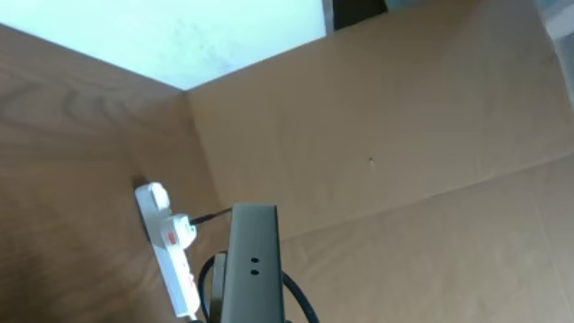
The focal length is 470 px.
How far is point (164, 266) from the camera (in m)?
0.70
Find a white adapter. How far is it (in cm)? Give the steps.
Location: (171, 230)
Endpoints: (155, 183), (197, 306)
Size in pixels = sqrt((197 - 155)^2 + (306 - 183)^2) = 130 px
Real size: about 20.5 cm
Distance from the camera = focal length * real size / size in pixels = 470 * 20.5 / 130 = 74.1 cm
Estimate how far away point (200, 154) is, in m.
1.10
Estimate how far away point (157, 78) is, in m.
0.95
